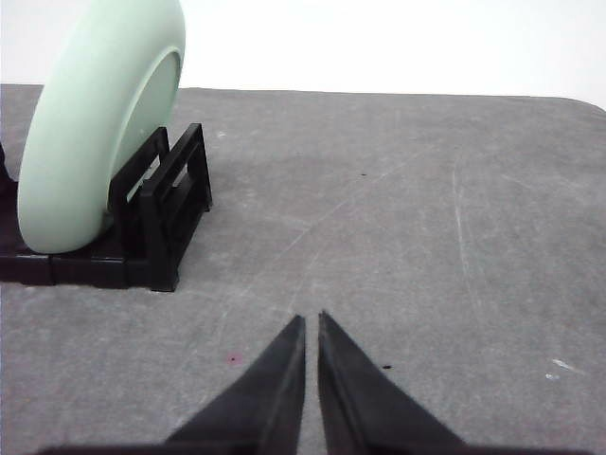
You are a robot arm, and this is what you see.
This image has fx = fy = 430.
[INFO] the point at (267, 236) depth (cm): 36
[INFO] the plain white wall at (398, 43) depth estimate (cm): 65
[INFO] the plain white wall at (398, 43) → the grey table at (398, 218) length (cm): 38
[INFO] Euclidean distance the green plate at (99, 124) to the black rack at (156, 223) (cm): 7
